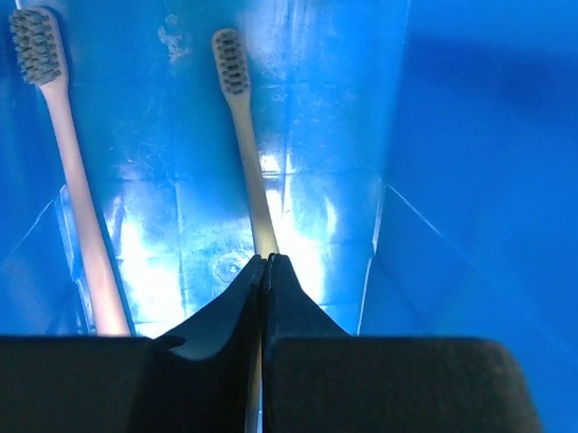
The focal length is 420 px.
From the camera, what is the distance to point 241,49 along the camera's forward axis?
135 millimetres

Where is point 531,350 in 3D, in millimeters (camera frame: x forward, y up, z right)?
(100, -32, 59)

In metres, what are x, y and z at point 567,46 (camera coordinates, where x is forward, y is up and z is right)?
(0.085, 0.035, 0.058)

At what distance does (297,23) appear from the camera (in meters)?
0.14

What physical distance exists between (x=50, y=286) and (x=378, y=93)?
0.14 meters

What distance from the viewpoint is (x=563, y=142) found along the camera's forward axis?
8.7 cm

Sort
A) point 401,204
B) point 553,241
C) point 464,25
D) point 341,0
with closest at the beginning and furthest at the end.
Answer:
1. point 553,241
2. point 464,25
3. point 341,0
4. point 401,204

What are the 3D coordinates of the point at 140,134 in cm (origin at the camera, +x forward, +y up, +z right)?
(14.6, 2.9, -5.2)

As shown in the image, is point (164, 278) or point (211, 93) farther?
point (164, 278)

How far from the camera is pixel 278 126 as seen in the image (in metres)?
0.15

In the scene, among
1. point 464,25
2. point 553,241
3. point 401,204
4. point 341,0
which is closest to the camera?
point 553,241

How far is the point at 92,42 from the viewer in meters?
0.13

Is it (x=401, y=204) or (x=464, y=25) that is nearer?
(x=464, y=25)

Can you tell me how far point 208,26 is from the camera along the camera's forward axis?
0.13 metres

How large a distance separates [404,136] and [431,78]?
2.5 cm

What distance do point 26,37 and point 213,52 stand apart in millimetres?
54

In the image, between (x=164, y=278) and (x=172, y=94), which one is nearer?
(x=172, y=94)

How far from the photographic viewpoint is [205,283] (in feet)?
0.59

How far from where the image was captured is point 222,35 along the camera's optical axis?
0.13 meters

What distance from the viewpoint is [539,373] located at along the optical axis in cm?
9.8

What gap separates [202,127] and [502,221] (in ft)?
0.33

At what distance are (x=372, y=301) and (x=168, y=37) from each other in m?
0.14

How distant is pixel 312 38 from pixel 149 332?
0.458 feet
